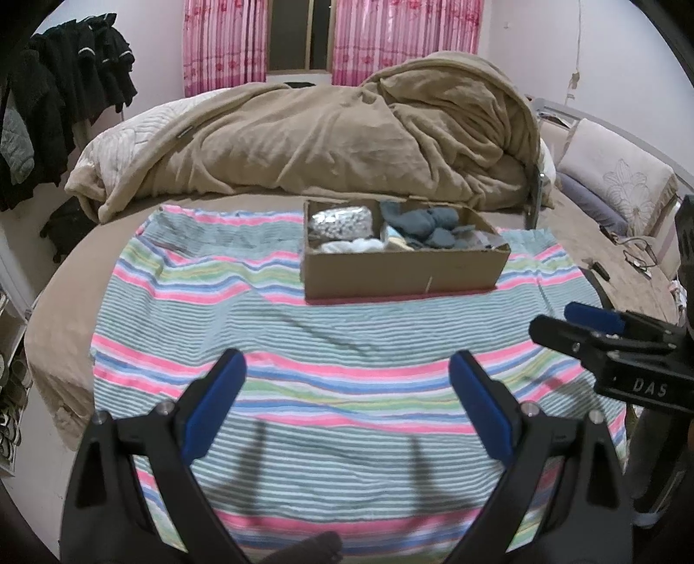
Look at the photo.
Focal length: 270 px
Query: Find the shallow cardboard box. Give the pixel, then the depth in m. Don't guess: give "None" if it isn't shown.
Result: (x=404, y=271), 0.283 m
Query: Point to the striped towel, then give the depth in m. Don't guess: give "None" if it isn't shown.
Result: (x=330, y=343), 0.255 m
Query: does the spot at (x=388, y=87) sit closer to the lens than the heaped tan blanket at (x=330, y=130) does
Don't guess: give "None" if it isn't shown.
Result: Nope
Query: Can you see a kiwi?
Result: Nope
